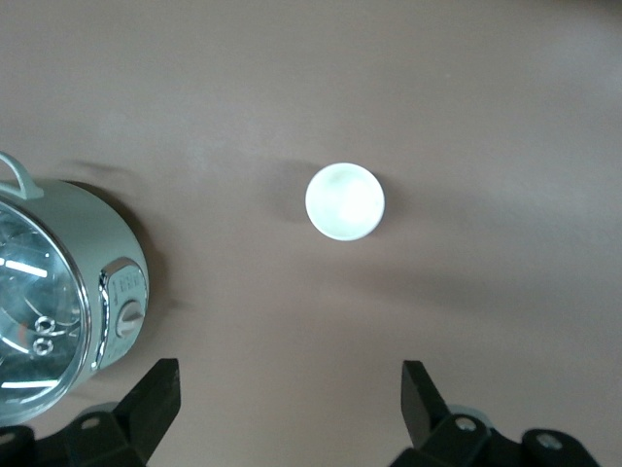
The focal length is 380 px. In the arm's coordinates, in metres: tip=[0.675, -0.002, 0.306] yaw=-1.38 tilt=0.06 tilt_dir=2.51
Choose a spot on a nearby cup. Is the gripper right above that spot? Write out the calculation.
Nearby cup: pixel (345, 201)
Going straight down, the gripper lands at: (317, 254)
Gap right in the image ~ 0.032 m
Gap up in the image ~ 0.068 m
Image right, in the arm's axes = (cos(yaw), sin(yaw)) = (cos(-1.38), sin(-1.38)) = (0.190, -0.982)
Image up, in the arm's axes = (-sin(yaw), cos(yaw)) = (0.982, 0.190)
Move = gap right * image right + gap up * image up = 0.032 * (0.190, -0.982) + 0.068 * (0.982, 0.190) = (0.073, -0.019) m
New position = tip + move = (0.675, -0.002) + (0.073, -0.019) = (0.748, -0.021) m
Length of the move = sqrt(0.073**2 + (-0.019)**2) = 0.075 m
Lined up (within 0.02 m)? 0.075 >= 0.02, so no
